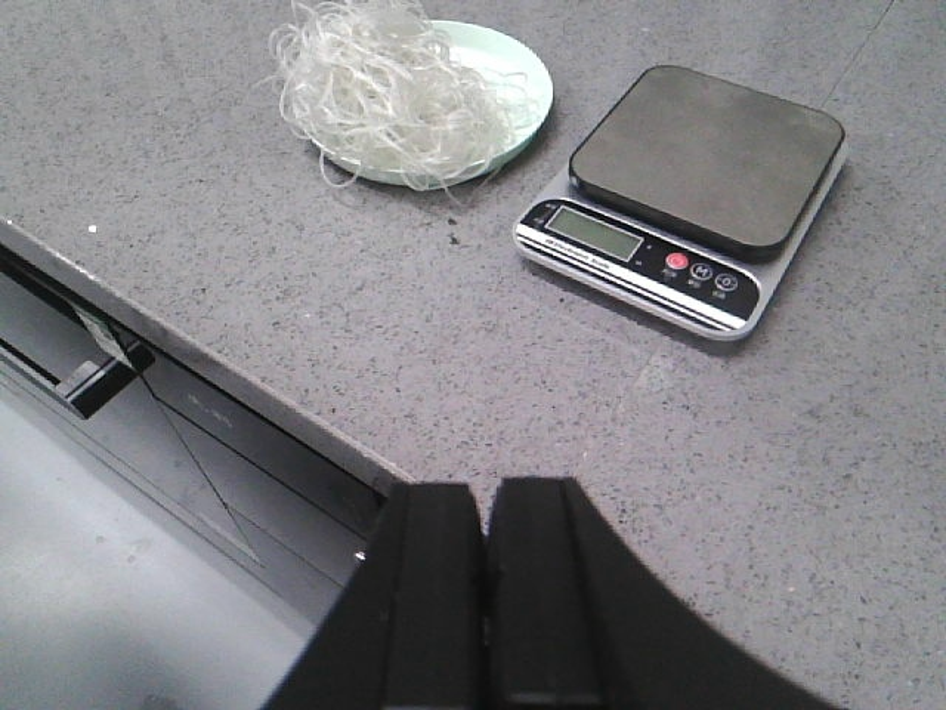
From the look of it, the scale is 42.0cm from the camera.
The span of the scale from edge to edge is 14.2cm.
